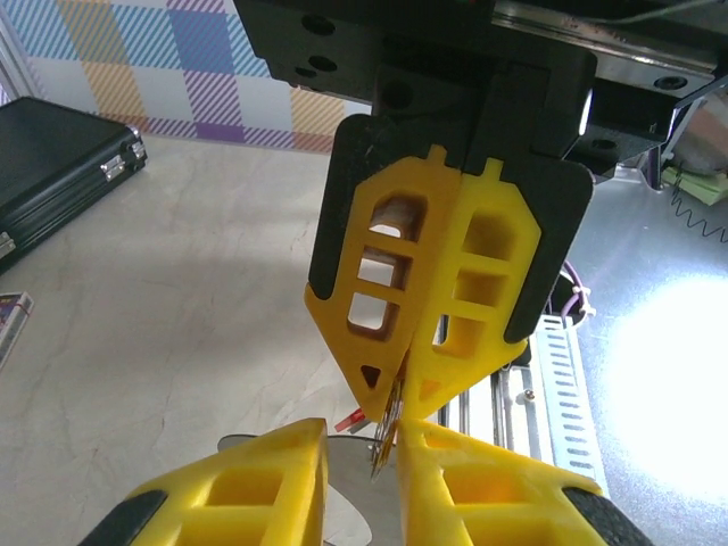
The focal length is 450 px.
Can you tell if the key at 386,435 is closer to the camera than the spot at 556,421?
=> Yes
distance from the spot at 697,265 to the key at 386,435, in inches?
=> 23.5 inches
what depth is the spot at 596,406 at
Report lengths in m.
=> It's 0.411 meters away.
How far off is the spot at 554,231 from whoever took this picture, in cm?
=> 9.0 centimeters.
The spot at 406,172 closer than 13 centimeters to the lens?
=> Yes
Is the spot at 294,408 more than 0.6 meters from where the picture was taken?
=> No
